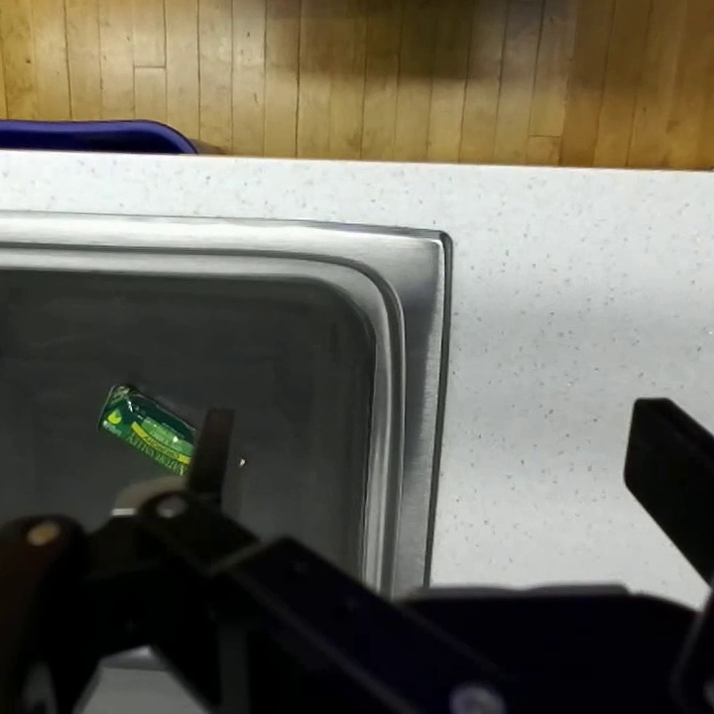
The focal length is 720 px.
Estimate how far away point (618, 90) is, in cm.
125.3
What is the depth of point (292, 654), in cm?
8.4
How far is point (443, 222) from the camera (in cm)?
47.4
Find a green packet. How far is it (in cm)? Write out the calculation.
Pixel: (138, 419)
Endpoints: (137, 449), (163, 407)
Apparent size = sqrt((163 - 137)^2 + (449 - 407)^2) = 49 px
True size: about 4.6 cm
Distance = focal length * true size / apparent size = 720 * 4.6 / 49 = 67.6 cm
